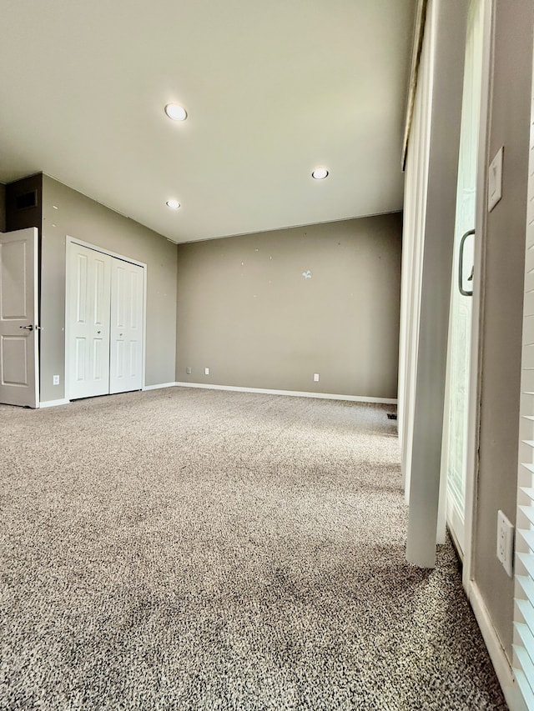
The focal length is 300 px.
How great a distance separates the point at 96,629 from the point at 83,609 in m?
0.09

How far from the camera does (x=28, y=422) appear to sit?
2766 mm

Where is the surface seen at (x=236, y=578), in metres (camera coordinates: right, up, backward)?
(-0.09, -0.67, -0.90)

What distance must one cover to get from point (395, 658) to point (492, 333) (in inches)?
31.0

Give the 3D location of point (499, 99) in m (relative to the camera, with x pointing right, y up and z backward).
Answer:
(0.57, 0.63, -0.73)

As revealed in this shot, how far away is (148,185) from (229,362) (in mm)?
2806

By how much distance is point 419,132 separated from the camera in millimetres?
1643

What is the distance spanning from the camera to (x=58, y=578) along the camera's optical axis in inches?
35.1

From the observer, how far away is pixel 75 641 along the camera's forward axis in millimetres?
689

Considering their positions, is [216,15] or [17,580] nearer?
[17,580]

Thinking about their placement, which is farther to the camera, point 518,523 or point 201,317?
point 201,317

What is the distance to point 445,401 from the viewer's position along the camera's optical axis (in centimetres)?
100

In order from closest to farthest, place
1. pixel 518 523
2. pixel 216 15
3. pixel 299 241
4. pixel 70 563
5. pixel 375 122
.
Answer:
1. pixel 518 523
2. pixel 70 563
3. pixel 216 15
4. pixel 375 122
5. pixel 299 241

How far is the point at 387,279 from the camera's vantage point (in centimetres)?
427

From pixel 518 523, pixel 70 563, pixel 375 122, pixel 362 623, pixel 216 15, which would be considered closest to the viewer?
pixel 518 523

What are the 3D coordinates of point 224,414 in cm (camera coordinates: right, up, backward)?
(-47, -65, -324)

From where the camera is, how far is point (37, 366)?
11.1 ft

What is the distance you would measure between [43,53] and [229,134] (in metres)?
1.36

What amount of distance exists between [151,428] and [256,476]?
4.32 ft

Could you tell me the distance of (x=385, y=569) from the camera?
3.14ft

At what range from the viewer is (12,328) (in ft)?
11.5

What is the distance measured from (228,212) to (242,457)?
12.0ft

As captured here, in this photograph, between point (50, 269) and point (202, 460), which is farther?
point (50, 269)
